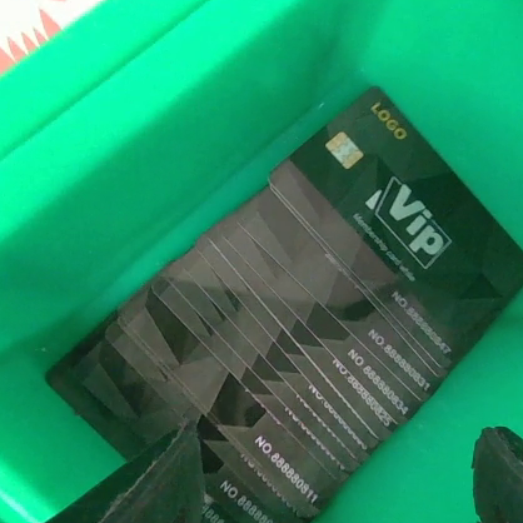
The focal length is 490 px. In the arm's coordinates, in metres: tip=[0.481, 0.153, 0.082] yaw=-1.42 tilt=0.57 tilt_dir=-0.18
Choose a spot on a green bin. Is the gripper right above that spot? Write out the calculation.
Green bin: pixel (81, 174)
Spot straight below the gripper: (307, 402)
Offset right in the image ≈ -0.050 m
Offset up in the image ≈ 0.052 m
Image right, in the arm's axes = (cos(yaw), sin(yaw)) = (cos(-1.42), sin(-1.42)) = (0.150, -0.989)
Image up, in the arm's axes = (-sin(yaw), cos(yaw)) = (0.989, 0.150)
Move = offset right × image right + offset up × image up = -0.050 × (0.150, -0.989) + 0.052 × (0.989, 0.150) = (0.044, 0.057) m
Target = tip + move = (0.481, 0.153) + (0.044, 0.057) = (0.525, 0.210) m
Distance to move = √(0.044² + 0.057²) = 0.072 m
Lined up (within 0.02 m)? 0.072 ≥ 0.02, so no
